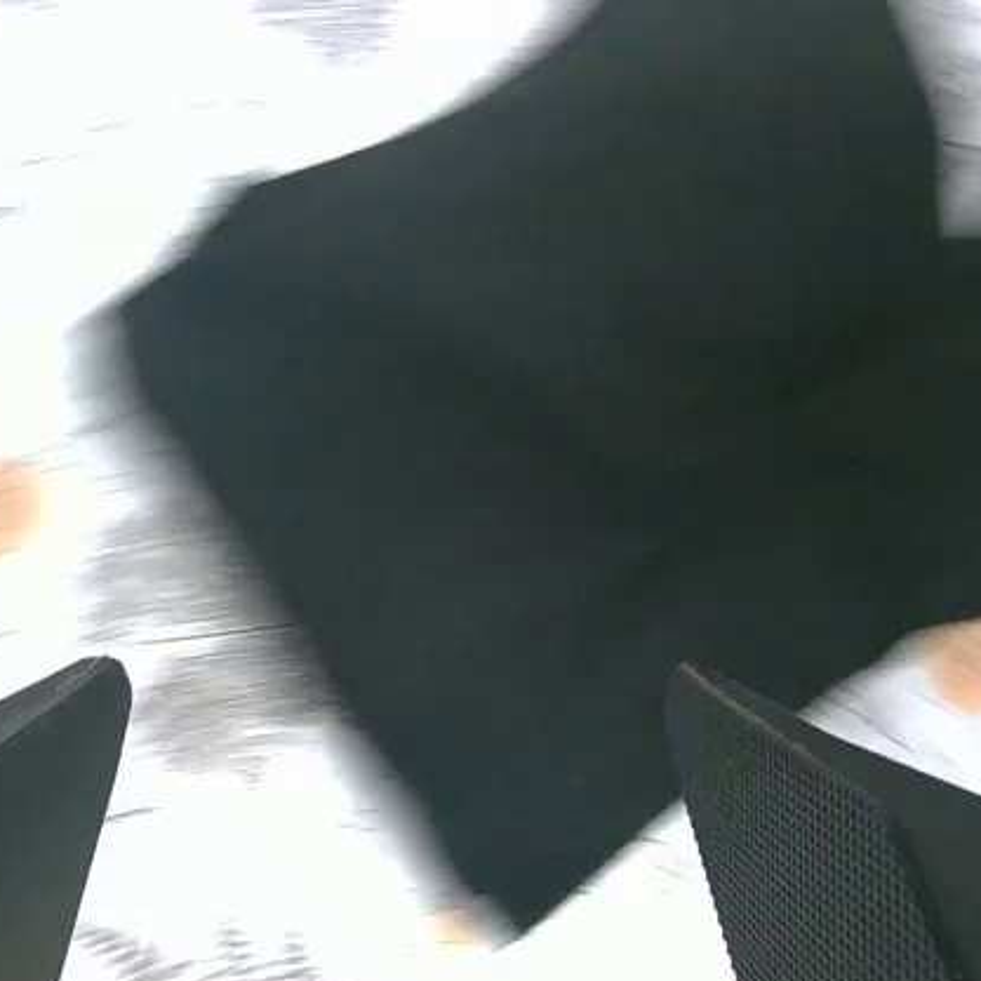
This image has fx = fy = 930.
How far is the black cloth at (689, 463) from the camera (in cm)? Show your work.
Physical size ~ 21.9 cm
Opposite edges: (473, 103), (824, 688)
Size in pixels = sqrt((824 - 473)**2 + (688 - 103)**2) = 682 px
Depth = focal length * physical size / size in pixels = 930 * 21.9 / 682 = 29.9 cm
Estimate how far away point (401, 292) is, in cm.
27.7
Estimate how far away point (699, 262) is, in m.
0.27
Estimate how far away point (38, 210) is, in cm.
27.0
